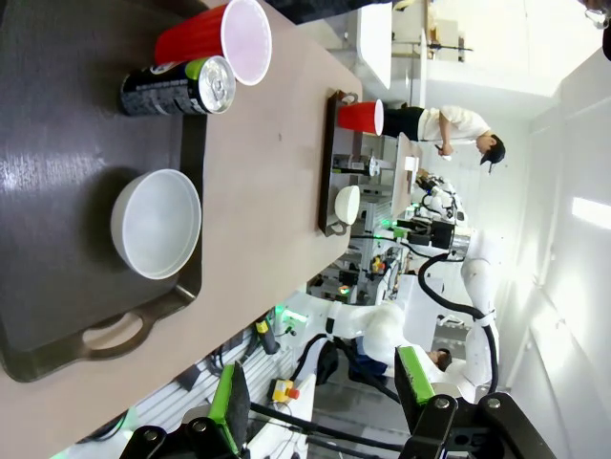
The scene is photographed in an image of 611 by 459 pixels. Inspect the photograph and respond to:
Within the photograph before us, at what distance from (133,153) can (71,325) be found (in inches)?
7.60

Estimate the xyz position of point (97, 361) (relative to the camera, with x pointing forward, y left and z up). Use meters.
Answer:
(0.327, 0.236, -0.145)

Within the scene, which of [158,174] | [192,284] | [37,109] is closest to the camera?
[37,109]

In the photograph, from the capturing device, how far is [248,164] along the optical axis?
0.561 metres

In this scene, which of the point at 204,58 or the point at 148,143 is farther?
the point at 148,143

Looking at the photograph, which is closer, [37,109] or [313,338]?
[37,109]

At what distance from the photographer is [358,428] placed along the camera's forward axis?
117.46 inches

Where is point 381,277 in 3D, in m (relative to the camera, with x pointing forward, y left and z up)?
(2.667, -0.599, -0.338)

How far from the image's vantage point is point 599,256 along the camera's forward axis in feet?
7.032

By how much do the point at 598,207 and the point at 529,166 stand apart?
6.808 feet

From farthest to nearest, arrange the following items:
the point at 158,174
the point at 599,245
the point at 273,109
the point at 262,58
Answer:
the point at 599,245
the point at 273,109
the point at 262,58
the point at 158,174

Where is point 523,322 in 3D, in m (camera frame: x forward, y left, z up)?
(3.635, -2.731, -1.099)

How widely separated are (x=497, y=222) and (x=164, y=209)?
499.5 centimetres

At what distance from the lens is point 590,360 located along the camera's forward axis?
1.958m

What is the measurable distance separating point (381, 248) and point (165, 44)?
2.551 m

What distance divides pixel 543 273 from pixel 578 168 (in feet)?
4.213

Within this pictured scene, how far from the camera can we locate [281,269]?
75.3 cm

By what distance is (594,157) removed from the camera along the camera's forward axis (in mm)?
2286

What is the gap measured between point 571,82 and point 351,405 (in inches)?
161.07

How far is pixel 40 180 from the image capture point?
23.6 centimetres

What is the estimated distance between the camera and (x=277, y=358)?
3.808 ft

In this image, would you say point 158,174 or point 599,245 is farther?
point 599,245

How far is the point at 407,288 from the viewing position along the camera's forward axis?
2609 millimetres
